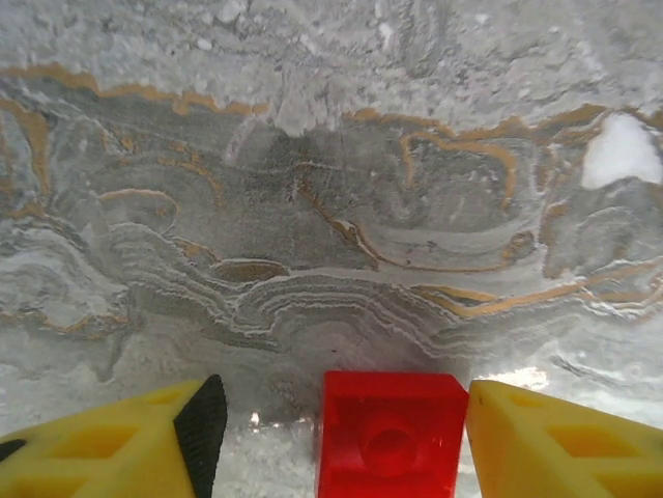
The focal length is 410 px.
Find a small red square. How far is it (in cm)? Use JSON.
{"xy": [392, 425], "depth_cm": 8.8}
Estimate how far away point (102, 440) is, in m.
0.071
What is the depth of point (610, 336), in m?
0.107
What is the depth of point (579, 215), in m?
0.100
